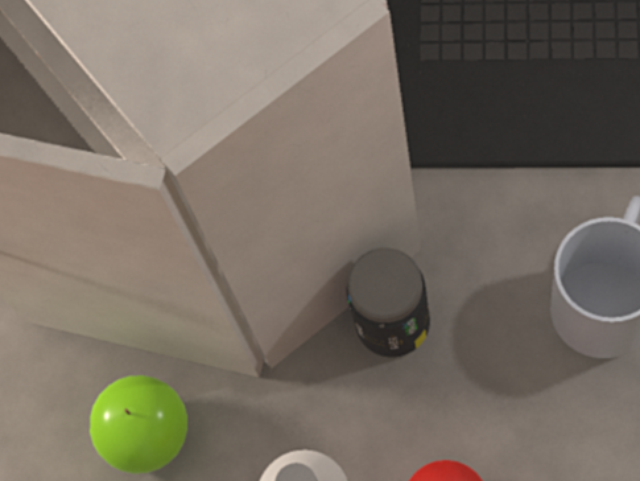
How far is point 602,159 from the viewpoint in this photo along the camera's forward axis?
1305 millimetres

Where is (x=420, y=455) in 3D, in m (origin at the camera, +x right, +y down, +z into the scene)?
(0.080, 0.172, 1.246)

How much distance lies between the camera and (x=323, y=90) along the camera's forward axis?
3.105ft

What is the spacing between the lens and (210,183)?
0.940 m

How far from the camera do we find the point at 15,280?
1.195 meters

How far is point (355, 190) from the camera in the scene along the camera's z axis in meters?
1.107

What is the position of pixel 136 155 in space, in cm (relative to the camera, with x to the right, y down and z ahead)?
(-13.4, -6.2, 113.0)

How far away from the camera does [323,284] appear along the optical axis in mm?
1214

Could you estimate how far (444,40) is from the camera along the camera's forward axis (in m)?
1.359

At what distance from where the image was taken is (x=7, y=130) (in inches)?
54.67

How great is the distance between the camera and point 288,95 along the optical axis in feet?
3.016
